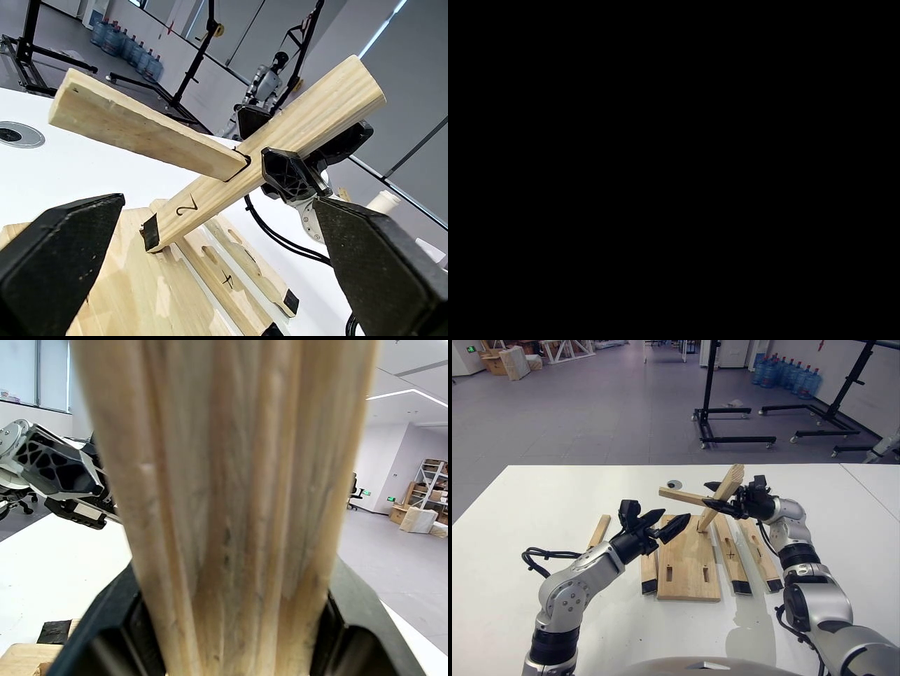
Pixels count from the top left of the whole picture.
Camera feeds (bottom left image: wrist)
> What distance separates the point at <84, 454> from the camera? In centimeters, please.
Approximately 15.8 cm
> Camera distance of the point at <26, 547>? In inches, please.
Approximately 14.9 in
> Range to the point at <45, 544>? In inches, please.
Approximately 15.7 in
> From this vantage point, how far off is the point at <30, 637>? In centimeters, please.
Approximately 22.7 cm
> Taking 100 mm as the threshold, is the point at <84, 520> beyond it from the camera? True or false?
True
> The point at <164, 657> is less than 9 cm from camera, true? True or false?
True
